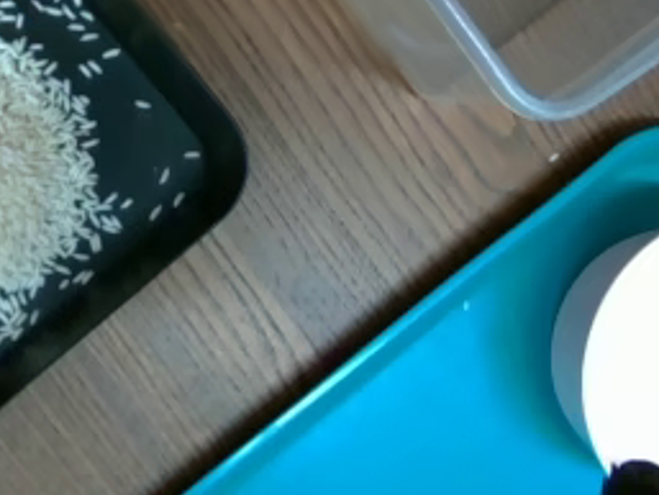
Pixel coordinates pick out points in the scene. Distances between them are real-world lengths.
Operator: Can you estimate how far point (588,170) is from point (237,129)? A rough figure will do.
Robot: Straight line: 6 inches.
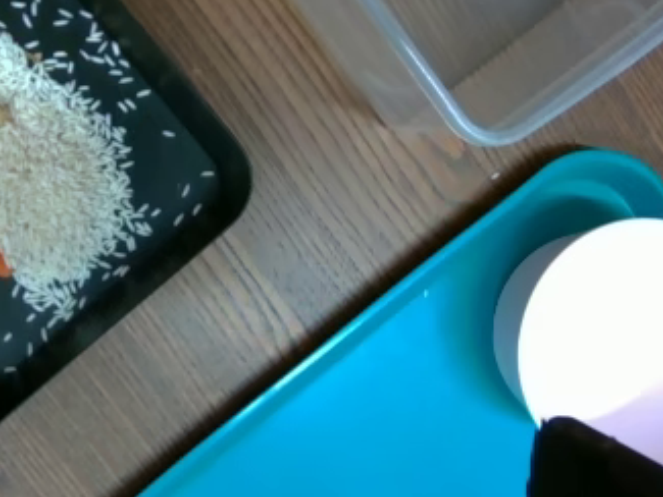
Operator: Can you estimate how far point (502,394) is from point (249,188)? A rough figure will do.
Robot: Straight line: 7 inches.
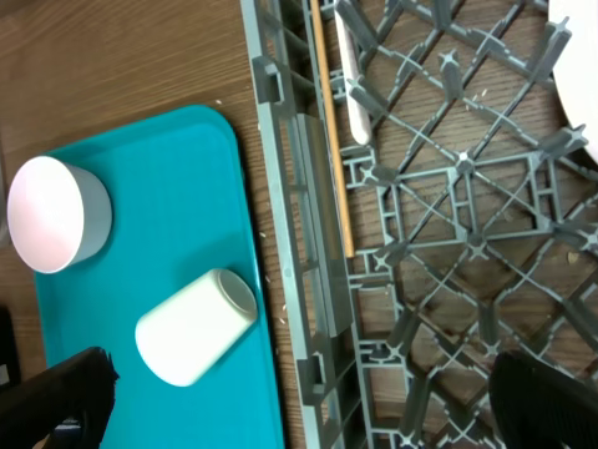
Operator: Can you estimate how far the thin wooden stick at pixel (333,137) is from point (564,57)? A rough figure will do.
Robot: Straight line: 6 inches.
